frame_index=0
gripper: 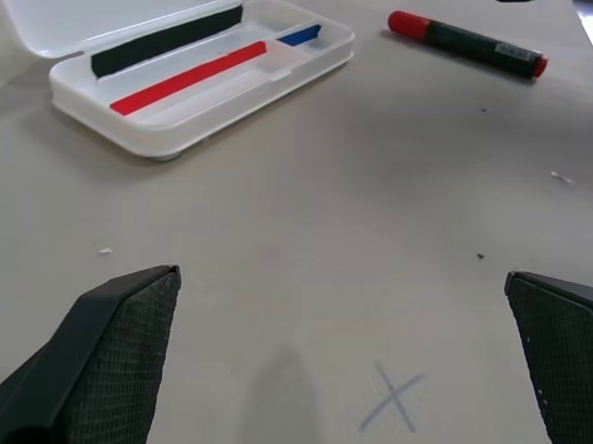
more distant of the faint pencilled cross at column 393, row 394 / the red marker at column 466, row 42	red marker
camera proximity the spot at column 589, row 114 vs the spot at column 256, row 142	spot at column 256, row 142
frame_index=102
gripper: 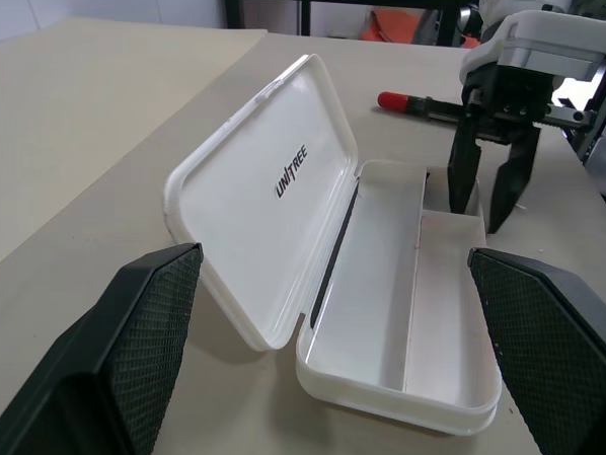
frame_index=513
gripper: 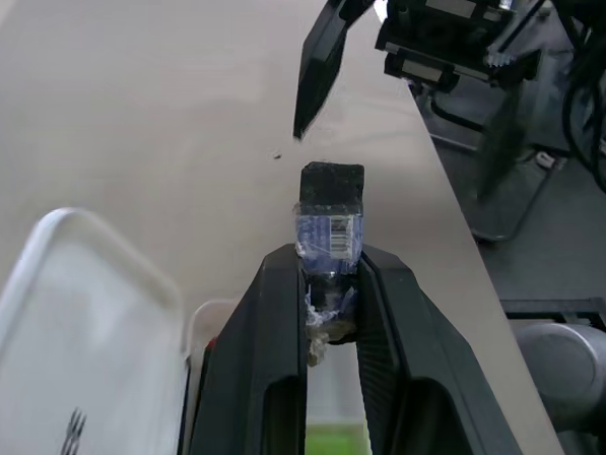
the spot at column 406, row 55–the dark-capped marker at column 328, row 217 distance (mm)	160
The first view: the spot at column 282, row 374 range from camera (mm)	181
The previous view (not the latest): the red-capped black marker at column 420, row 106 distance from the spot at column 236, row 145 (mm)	297
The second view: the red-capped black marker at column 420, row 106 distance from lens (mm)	429
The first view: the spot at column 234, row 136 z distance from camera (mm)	293
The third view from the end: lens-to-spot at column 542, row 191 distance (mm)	292
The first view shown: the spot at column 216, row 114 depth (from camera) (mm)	279
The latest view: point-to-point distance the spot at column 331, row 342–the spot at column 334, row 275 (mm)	15
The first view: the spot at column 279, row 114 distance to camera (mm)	318
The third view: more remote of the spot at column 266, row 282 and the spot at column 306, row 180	spot at column 306, row 180
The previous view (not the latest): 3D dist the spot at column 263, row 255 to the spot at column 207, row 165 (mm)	54
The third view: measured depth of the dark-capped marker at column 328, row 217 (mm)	92
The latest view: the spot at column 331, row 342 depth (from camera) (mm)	88
